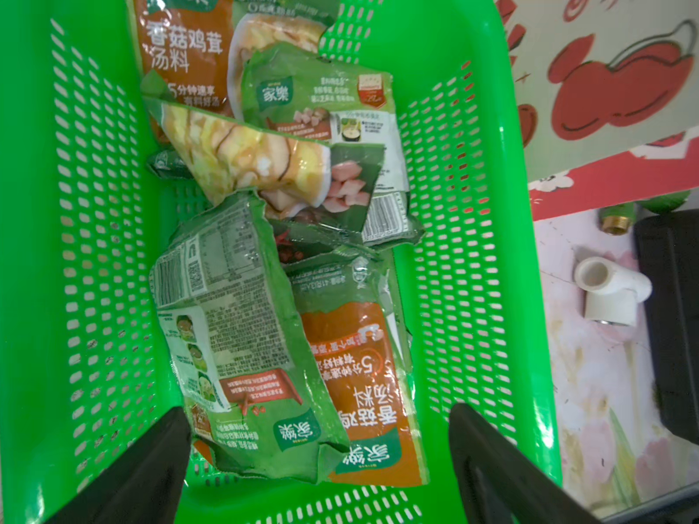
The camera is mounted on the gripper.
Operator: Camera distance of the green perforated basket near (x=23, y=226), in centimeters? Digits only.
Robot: 10.3
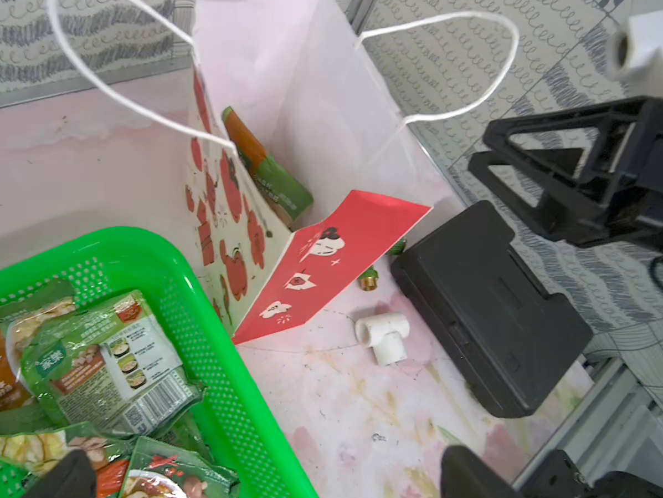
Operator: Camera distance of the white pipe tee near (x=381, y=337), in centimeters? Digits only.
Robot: 47.3
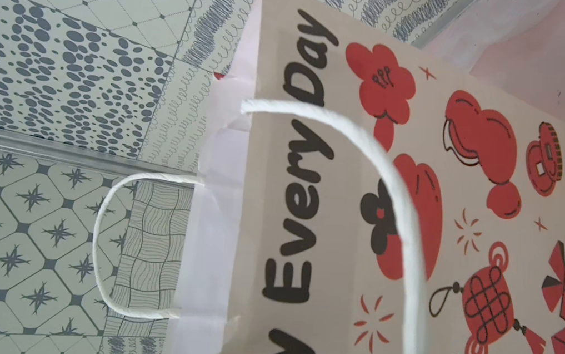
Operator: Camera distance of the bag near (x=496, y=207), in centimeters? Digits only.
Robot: 18.6
